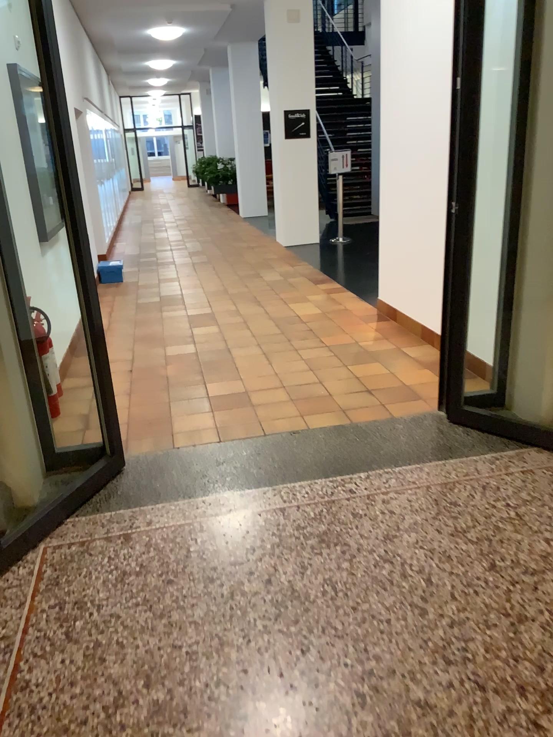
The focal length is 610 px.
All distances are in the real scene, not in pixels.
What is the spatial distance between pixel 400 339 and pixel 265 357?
1.08 meters

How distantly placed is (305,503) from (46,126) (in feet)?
6.38

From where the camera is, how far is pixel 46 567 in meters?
2.38

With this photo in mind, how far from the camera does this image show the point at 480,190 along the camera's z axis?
3203 mm

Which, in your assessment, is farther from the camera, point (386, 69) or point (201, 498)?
point (386, 69)

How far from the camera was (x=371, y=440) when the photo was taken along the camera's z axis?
326 cm

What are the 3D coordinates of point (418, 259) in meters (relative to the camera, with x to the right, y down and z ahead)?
(1.10, -0.78, 4.75)

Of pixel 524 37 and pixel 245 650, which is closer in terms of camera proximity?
pixel 245 650

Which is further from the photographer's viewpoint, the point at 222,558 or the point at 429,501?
the point at 429,501

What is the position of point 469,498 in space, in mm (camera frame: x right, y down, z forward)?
(848, 601, 2678)

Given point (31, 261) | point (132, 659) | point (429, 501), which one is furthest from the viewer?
point (31, 261)

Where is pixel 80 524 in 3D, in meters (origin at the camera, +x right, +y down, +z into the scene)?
(-0.84, 0.71, 2.65)

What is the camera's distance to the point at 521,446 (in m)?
3.11

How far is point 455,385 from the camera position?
328 cm

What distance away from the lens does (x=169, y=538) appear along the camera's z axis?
2.52m

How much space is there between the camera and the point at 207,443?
130 inches

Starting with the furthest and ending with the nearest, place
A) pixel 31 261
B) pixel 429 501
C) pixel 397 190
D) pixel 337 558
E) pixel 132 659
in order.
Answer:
pixel 397 190 > pixel 31 261 > pixel 429 501 > pixel 337 558 > pixel 132 659

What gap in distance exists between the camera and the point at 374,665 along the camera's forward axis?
186 cm

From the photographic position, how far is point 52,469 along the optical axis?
311 cm

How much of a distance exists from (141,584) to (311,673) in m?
0.74

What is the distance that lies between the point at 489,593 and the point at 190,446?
5.59 feet

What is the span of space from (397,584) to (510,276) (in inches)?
72.0

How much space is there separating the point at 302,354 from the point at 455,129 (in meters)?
2.10
